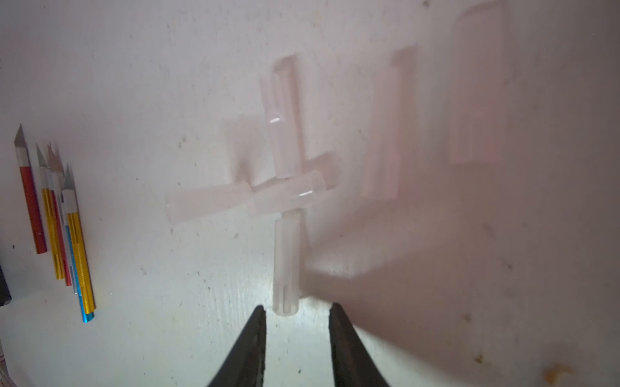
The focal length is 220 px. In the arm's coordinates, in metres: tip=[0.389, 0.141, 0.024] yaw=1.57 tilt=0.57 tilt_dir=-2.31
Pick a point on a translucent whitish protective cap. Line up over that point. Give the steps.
Translucent whitish protective cap: pixel (201, 202)
Spot straight below the gripper: (313, 299)
Offset right in the image ≈ -0.074 m
Offset up in the image ≈ 0.041 m
Image right, in the arm's axes = (cos(yaw), sin(yaw)) = (cos(1.57), sin(1.57)) = (0.001, 1.000)
Image up, in the arm's axes = (-sin(yaw), cos(yaw)) = (-1.000, 0.001)
Move = offset right * image right + offset up * image up = -0.074 * (0.001, 1.000) + 0.041 * (-1.000, 0.001) = (-0.041, -0.074) m
Goal = tip + move = (0.389, 0.141) + (-0.041, -0.074) = (0.348, 0.067) m
Length of the move = sqrt((-0.041)^2 + (-0.074)^2) = 0.085 m
Lined up to begin with (within 0.02 m)? 0.085 >= 0.02, so no
